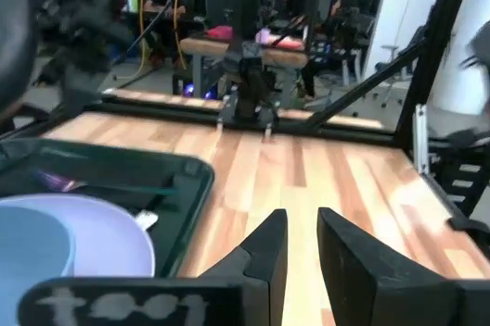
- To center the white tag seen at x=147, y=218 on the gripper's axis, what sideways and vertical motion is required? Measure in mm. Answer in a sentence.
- The sideways and vertical offset from the gripper's axis to the white tag seen at x=147, y=218 is 172 millimeters to the left and 127 millimeters down.
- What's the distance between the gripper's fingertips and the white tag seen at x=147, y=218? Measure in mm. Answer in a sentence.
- The gap between the jaw tips and the white tag seen at x=147, y=218 is about 314 millimeters.
